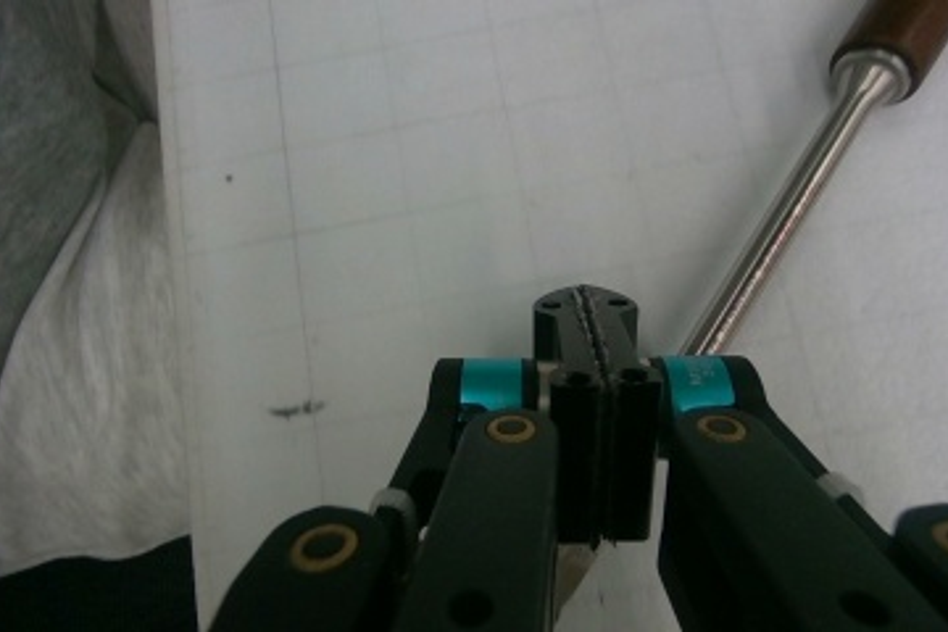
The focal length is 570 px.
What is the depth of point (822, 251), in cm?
11.4
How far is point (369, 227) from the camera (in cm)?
11.8
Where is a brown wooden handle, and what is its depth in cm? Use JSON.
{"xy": [907, 27], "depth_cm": 10.9}
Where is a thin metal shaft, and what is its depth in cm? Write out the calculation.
Location: (872, 75)
Endpoints: (697, 322), (886, 56)
Size in pixels = sqrt((886 - 697)**2 + (322 - 56)**2) = 326 px
Physical size ~ 6.4 cm
Distance from the camera = focal length * physical size / size in pixels = 570 * 6.4 / 326 = 11.2 cm
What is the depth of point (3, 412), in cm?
18.5
